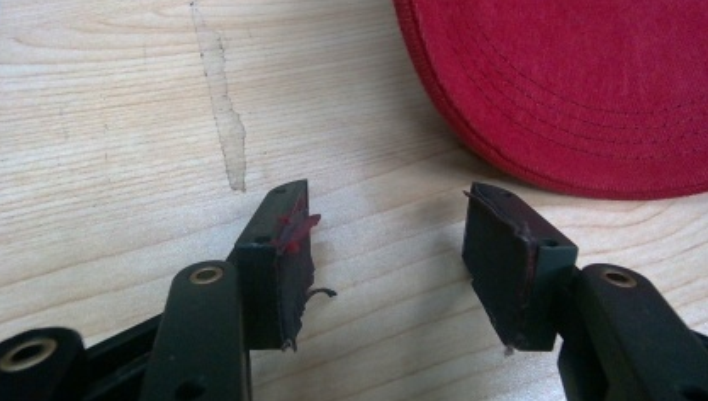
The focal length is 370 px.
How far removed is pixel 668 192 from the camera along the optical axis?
11.3cm

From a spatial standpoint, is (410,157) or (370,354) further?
(410,157)

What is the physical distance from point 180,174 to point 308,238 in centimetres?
5.8

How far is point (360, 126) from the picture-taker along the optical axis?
0.416 feet

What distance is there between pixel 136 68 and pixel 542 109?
143 mm

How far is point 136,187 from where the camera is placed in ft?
0.38

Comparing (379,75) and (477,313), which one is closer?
(477,313)

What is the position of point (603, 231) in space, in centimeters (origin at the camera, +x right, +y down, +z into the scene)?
(7.6, 1.0, 11.1)

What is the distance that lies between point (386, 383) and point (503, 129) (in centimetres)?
7.5

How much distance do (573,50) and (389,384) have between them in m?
0.12

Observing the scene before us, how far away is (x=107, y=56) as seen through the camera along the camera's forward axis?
13.9 centimetres

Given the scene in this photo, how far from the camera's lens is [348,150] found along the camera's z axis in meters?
0.12

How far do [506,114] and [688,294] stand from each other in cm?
7.2

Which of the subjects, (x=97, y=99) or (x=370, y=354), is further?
(x=97, y=99)

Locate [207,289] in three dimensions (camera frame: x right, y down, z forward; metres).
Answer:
(-0.025, 0.015, 0.062)

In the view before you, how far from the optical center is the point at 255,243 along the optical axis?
69 millimetres

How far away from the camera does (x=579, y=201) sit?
0.377 ft

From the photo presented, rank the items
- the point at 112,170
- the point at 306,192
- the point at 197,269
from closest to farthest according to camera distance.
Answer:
the point at 197,269 → the point at 306,192 → the point at 112,170

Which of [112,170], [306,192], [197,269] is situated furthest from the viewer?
[112,170]

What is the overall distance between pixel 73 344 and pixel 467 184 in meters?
0.10

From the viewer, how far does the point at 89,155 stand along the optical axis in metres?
0.12

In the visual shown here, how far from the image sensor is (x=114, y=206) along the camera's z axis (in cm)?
11.3

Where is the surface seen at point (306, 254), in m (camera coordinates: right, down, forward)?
(-0.011, 0.012, 0.085)
